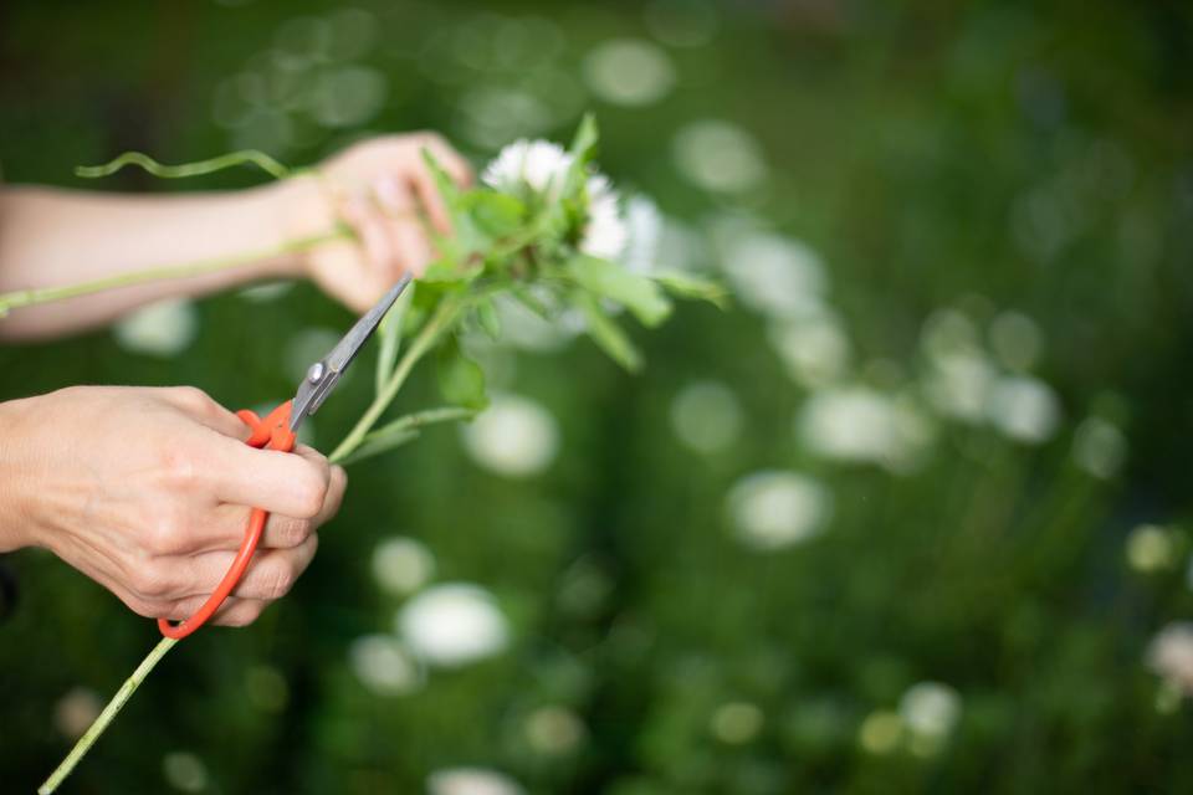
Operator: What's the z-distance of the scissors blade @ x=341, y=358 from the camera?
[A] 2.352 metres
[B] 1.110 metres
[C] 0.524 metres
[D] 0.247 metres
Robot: [C]
